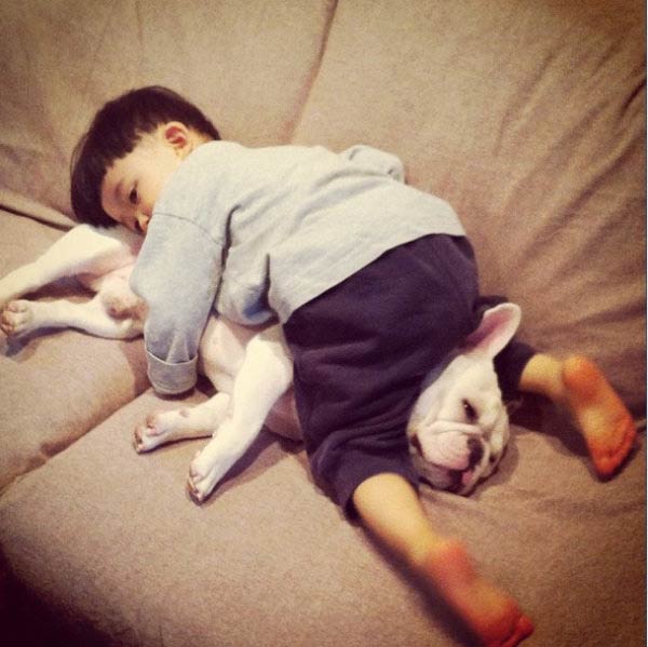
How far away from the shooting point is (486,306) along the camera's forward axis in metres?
0.90

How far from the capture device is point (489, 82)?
0.93 meters

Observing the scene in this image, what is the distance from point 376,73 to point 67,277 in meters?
0.72

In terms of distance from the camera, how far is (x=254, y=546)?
77cm

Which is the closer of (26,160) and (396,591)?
(396,591)

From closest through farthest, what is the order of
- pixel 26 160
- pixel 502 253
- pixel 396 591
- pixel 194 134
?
pixel 396 591, pixel 502 253, pixel 194 134, pixel 26 160

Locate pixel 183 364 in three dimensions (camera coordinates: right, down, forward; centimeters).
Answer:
(-24, 7, 97)

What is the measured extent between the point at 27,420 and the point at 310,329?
0.49 metres

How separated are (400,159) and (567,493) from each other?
1.98ft

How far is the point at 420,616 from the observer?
0.68m

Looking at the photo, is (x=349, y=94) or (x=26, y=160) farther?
(x=26, y=160)

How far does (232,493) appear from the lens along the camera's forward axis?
2.76 feet

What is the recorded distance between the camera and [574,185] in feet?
2.85

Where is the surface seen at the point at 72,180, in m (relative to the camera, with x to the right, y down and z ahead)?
(-0.51, -0.29, 1.17)

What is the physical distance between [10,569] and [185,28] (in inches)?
41.3

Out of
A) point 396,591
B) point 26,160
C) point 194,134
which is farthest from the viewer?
point 26,160

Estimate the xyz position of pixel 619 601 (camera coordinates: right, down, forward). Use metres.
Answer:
(0.36, 0.33, 0.69)

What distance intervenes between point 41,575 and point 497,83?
39.7 inches

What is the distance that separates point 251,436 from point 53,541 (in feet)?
1.01

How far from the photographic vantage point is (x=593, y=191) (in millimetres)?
860

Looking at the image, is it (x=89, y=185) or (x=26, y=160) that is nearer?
(x=89, y=185)

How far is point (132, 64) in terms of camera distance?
123 centimetres

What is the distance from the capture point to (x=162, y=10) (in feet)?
3.95
